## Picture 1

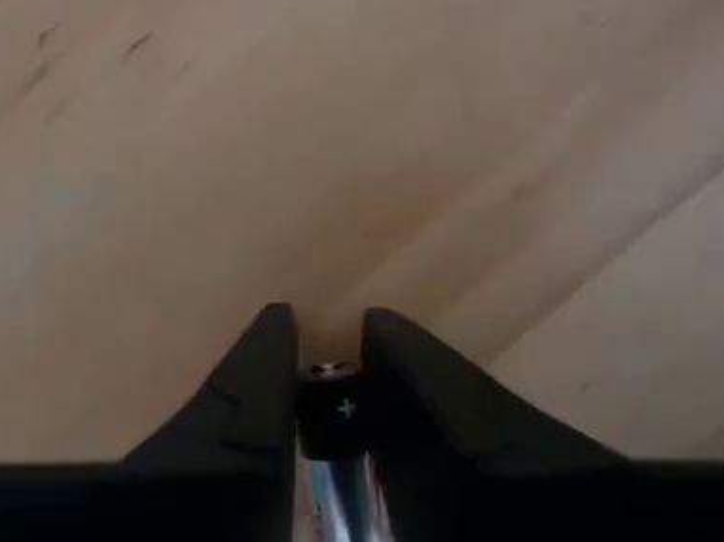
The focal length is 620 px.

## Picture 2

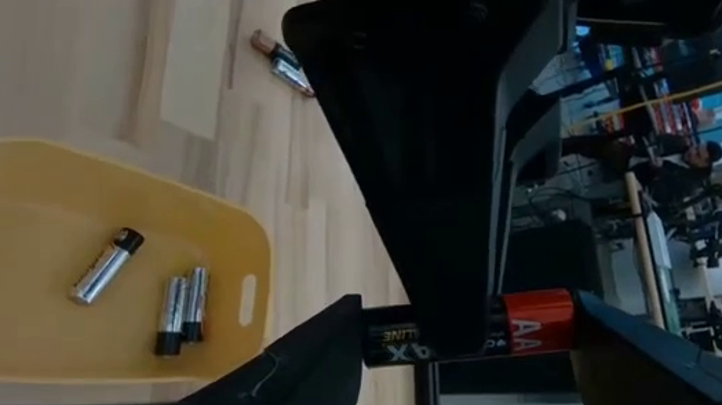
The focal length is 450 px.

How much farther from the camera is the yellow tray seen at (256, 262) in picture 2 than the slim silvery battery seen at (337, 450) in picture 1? 20.2 centimetres
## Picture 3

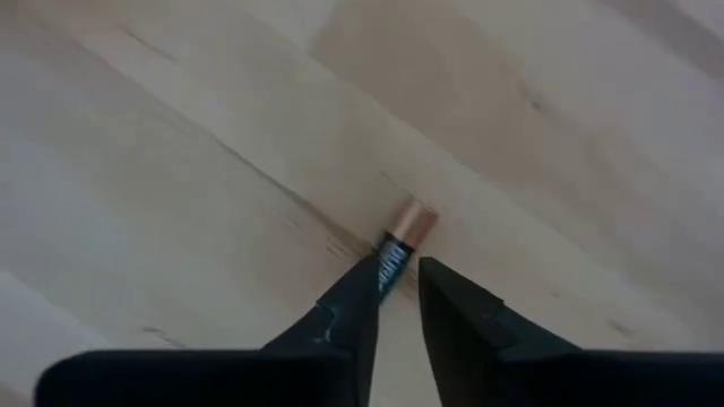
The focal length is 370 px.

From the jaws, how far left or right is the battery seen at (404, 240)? right: 0.4 centimetres
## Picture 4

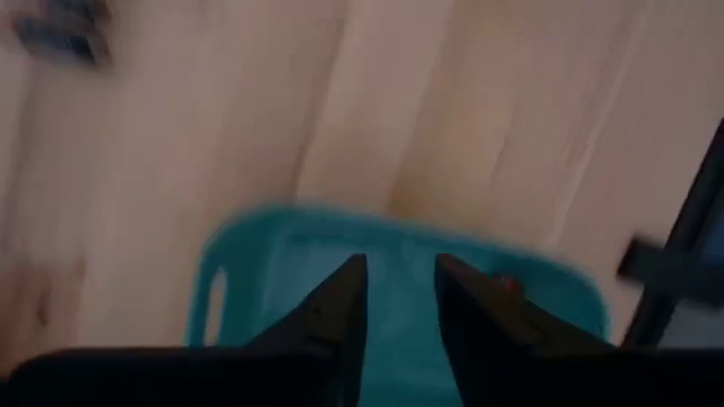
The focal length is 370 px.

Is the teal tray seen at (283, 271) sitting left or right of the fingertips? left
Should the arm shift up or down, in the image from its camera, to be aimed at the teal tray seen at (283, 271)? down
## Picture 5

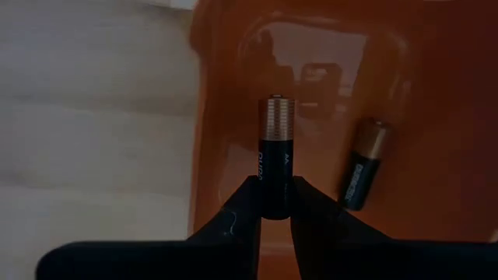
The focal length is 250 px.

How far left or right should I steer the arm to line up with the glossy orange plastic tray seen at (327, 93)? right: 2.5 centimetres
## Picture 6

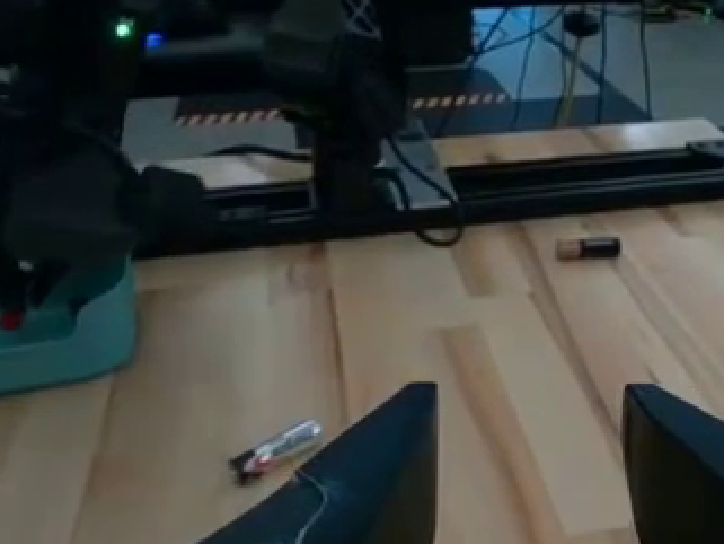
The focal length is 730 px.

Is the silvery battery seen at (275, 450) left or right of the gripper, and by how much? left: 10.5 centimetres
